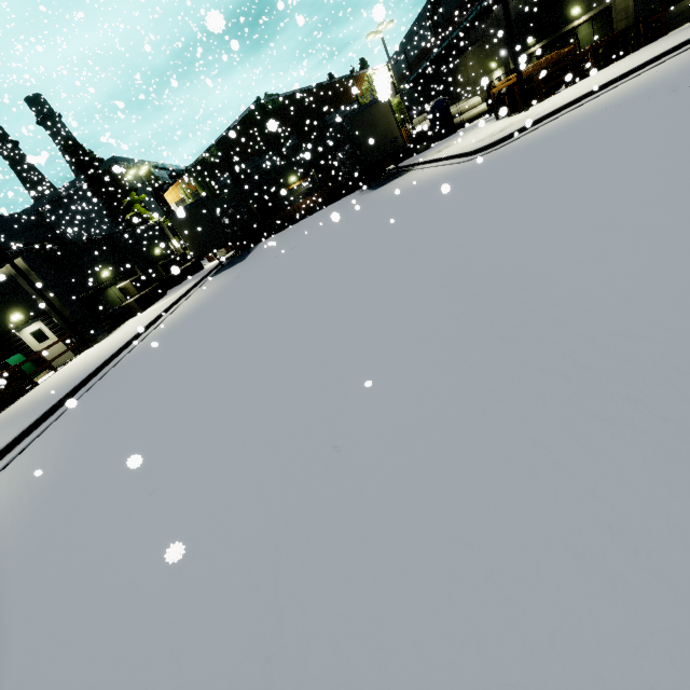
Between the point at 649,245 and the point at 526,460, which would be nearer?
the point at 526,460

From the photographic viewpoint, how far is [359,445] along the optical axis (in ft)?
9.73

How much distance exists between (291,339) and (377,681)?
480cm

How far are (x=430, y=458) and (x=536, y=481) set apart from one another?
2.30 feet

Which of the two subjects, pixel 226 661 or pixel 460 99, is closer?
pixel 226 661

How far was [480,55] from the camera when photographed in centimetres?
2967

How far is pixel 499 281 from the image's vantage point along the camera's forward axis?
4266mm

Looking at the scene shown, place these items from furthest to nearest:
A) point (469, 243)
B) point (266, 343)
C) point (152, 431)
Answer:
point (266, 343) > point (469, 243) > point (152, 431)

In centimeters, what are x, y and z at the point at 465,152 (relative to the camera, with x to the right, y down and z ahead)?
(500, -800, 1434)

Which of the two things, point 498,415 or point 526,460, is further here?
point 498,415

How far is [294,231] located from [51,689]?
22.9 m

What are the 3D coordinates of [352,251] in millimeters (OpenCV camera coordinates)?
(195, -2600, 9617)

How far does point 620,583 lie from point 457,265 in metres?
4.47

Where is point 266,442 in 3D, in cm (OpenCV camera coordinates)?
(-83, 103, 366)

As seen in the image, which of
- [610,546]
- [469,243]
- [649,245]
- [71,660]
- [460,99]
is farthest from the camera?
[460,99]

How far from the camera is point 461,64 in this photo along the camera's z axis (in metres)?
32.8

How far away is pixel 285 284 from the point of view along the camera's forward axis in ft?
33.2

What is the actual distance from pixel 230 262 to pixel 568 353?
85.5 ft

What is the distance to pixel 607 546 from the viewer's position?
1.63m

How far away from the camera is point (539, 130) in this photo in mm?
12039

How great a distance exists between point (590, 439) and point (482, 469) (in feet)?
2.16

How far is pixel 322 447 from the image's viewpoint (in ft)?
10.4

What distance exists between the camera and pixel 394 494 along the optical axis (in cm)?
241
